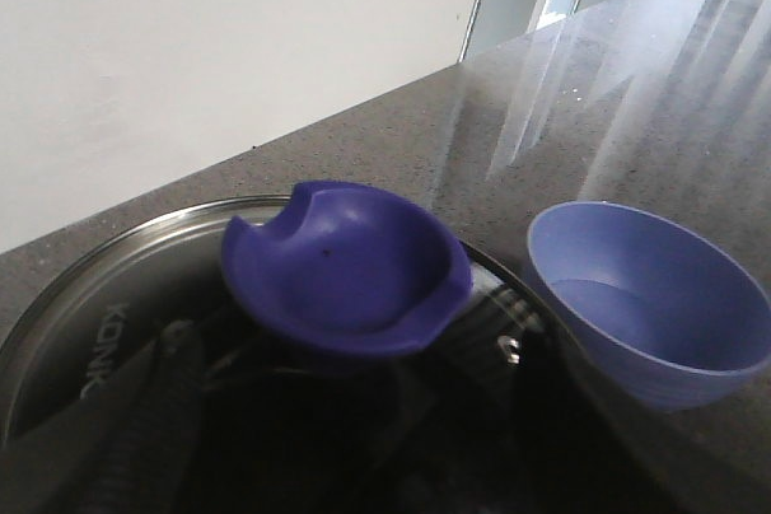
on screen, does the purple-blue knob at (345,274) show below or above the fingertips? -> above
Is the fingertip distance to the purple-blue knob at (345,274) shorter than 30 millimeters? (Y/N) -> N
